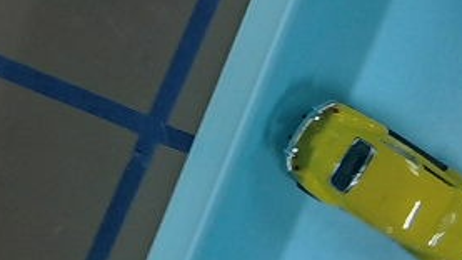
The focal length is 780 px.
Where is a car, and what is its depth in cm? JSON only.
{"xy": [349, 160], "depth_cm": 35.4}
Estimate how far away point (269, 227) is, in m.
0.39
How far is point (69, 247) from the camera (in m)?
0.39
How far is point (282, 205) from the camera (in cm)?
38.9
